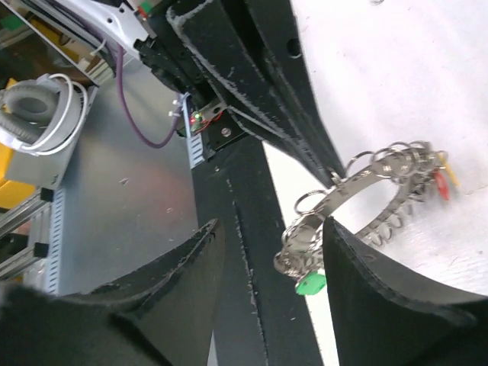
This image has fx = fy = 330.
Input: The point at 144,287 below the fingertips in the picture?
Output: Yes.
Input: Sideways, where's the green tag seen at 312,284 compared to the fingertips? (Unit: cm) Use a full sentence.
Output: For the fingers to line up with the green tag seen at 312,284, the hand should shift 2.8 cm right.
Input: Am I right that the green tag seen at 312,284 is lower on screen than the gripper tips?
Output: Yes.
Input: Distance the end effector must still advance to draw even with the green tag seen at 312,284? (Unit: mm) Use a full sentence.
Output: The forward distance from the fingertips along the tool axis to the green tag seen at 312,284 is 15 mm.
